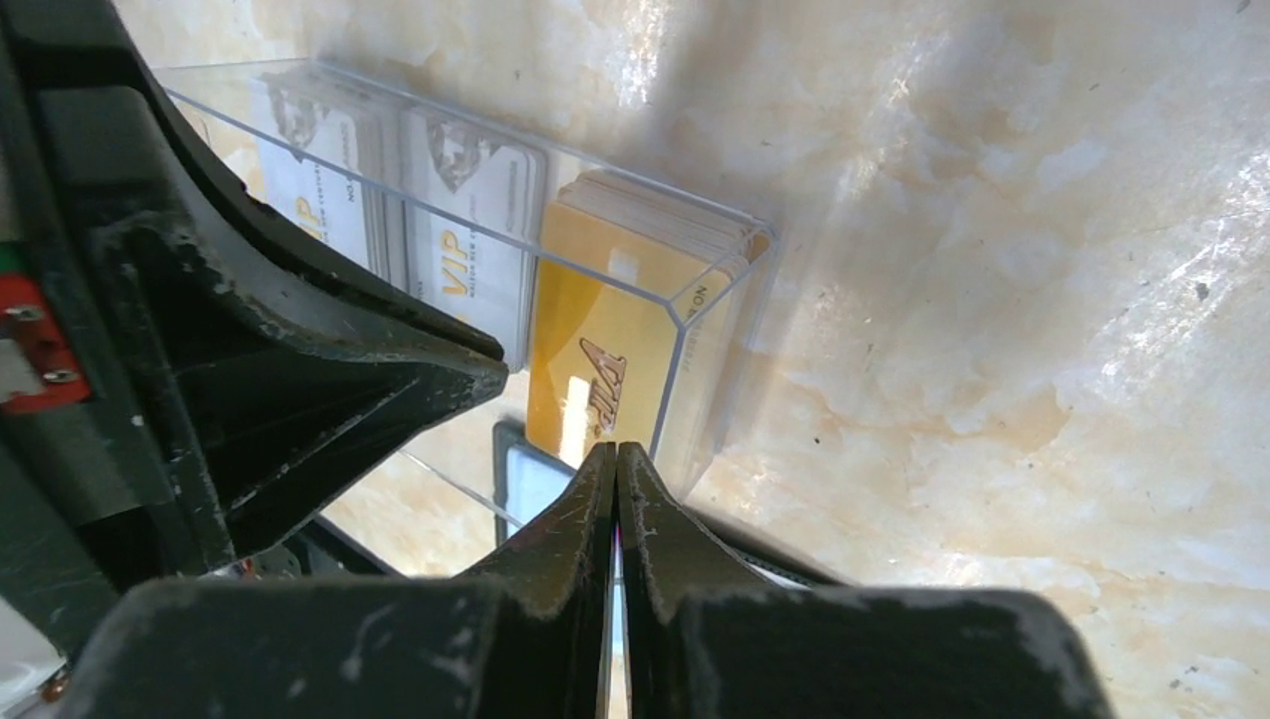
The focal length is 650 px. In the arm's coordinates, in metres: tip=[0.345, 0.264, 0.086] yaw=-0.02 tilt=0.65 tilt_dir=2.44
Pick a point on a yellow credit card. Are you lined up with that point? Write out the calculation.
Yellow credit card: at (605, 333)
Spot straight below the gripper: (726, 351)
Error right in the picture ≈ -0.021 m
Error up in the picture ≈ 0.014 m
Picture right, in the arm's axes = (cos(yaw), sin(yaw)) = (cos(-0.02), sin(-0.02)) = (1.000, -0.020)
Picture up, in the arm's axes = (-sin(yaw), cos(yaw)) = (0.020, 1.000)
Move = error right × picture right + error up × picture up = -0.021 × (1.000, -0.020) + 0.014 × (0.020, 1.000) = (-0.021, 0.014) m
New position = tip + move = (0.345, 0.264) + (-0.021, 0.014) = (0.324, 0.278) m
Length of the move = √((-0.021)² + 0.014²) = 0.025 m
Lined up (within 0.02 m)? 0.025 ≥ 0.02, so no
